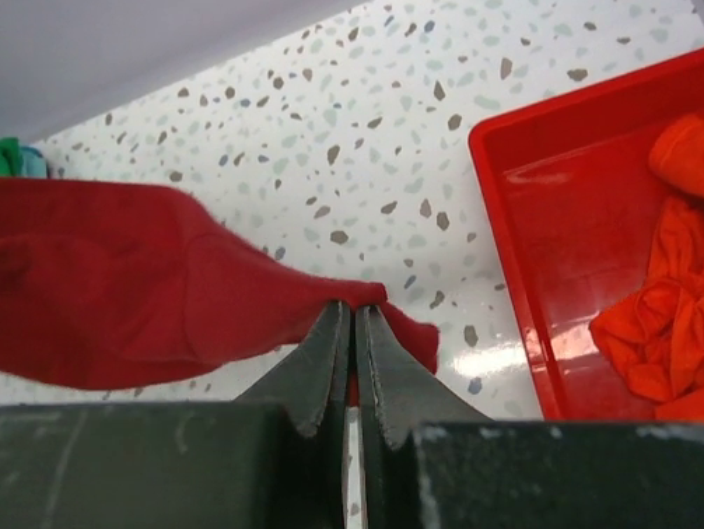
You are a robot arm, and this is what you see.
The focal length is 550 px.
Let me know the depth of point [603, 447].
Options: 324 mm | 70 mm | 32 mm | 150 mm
32 mm
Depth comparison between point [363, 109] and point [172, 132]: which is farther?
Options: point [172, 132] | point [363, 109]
point [172, 132]
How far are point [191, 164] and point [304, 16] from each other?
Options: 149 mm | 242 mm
242 mm
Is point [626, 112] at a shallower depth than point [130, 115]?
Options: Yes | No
Yes
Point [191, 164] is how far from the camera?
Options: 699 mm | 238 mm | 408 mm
699 mm
